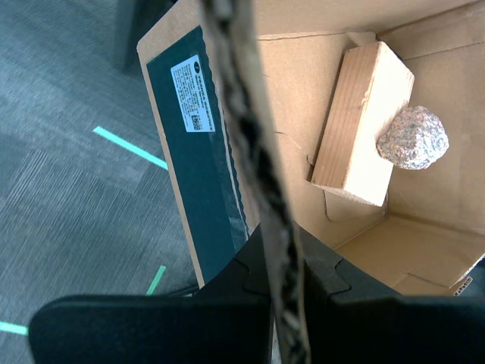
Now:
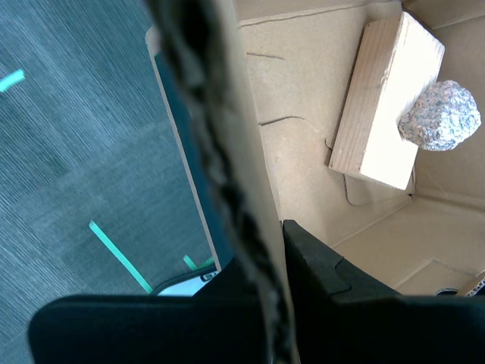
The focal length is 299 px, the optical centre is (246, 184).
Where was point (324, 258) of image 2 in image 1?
on the gripper
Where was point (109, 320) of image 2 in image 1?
on the gripper
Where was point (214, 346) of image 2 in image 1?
on the gripper
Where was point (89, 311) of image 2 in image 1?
on the gripper
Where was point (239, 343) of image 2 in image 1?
on the gripper
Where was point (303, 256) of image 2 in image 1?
on the gripper
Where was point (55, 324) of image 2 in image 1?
on the gripper
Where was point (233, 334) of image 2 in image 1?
on the gripper
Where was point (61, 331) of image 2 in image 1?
on the gripper
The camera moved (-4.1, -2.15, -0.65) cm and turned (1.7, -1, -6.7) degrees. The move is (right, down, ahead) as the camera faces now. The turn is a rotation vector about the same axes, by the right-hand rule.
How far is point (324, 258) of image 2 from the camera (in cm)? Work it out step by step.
Match in image 1: it moves with the camera, so can't triangulate
Depth ≈ 7.4 cm
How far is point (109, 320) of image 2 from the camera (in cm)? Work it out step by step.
Match in image 1: it moves with the camera, so can't triangulate
Depth ≈ 3.5 cm
